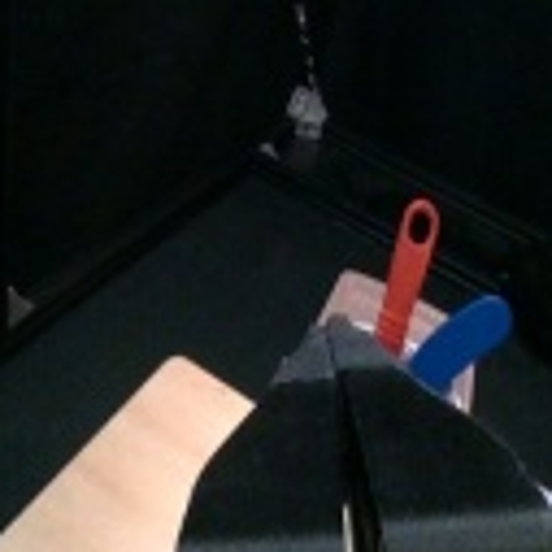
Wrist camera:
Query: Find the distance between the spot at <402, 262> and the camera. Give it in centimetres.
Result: 38.6
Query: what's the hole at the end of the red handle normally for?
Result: It's normally for hanging the utensil on a hook when it isn't in use.
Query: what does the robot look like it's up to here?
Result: It looks like the gripper is reaching toward a container holding some handled utensils.
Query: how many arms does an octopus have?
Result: Eight
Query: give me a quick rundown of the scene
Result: A dark gripper points into a black-walled area with a dark floor. A pale wood-coloured board lies on the left, and a light pinkish container on the right has a red handle and a blue handle sticking out of it. There's a small greyish-white object in the far corner.
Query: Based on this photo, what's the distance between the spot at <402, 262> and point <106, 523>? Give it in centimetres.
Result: 19.5
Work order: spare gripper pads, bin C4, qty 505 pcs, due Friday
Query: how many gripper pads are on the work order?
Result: 505 pcs
